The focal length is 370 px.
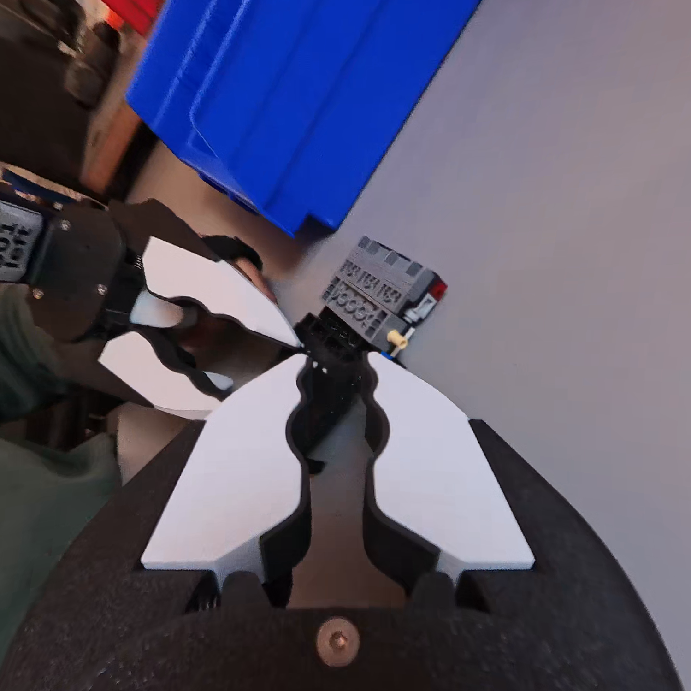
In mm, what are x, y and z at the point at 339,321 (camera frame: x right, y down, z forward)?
(-3, -10, 185)

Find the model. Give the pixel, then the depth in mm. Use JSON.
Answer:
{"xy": [379, 288], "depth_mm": 169}

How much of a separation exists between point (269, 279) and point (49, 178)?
0.961 meters

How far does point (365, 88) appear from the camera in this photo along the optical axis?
0.680 ft

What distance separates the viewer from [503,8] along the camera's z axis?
21.4 centimetres

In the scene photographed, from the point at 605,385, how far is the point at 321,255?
17.6cm

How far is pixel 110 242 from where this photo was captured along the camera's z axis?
193 millimetres

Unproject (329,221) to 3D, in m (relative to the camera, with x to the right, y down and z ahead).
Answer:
(-0.010, -0.073, 0.234)

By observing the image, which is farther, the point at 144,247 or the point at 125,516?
the point at 144,247

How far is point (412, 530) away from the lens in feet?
0.213

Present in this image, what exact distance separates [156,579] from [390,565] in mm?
42

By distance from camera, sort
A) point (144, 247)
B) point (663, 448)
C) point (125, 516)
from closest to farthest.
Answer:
point (125, 516) < point (663, 448) < point (144, 247)

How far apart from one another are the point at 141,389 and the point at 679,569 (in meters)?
0.219

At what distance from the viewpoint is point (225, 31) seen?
324mm

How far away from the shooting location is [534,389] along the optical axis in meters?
0.136

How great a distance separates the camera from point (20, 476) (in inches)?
11.11

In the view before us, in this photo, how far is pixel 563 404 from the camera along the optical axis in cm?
12.8

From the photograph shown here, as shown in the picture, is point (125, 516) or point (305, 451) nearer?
point (125, 516)
